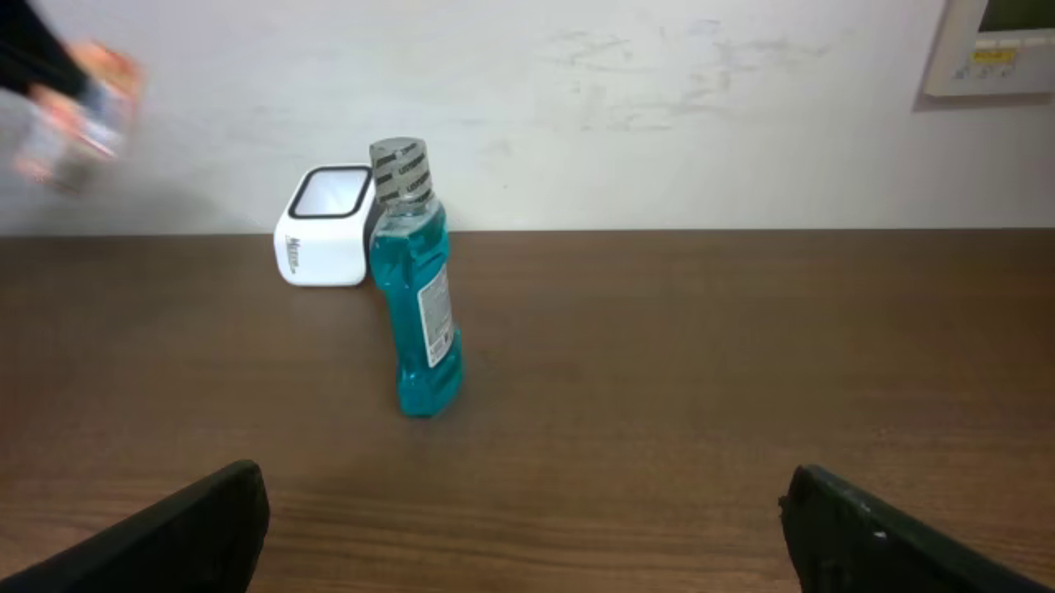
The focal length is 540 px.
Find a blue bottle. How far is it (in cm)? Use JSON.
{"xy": [407, 244], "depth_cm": 29.6}
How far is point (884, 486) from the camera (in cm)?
29.2
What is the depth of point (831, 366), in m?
0.39
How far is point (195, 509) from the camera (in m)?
0.07
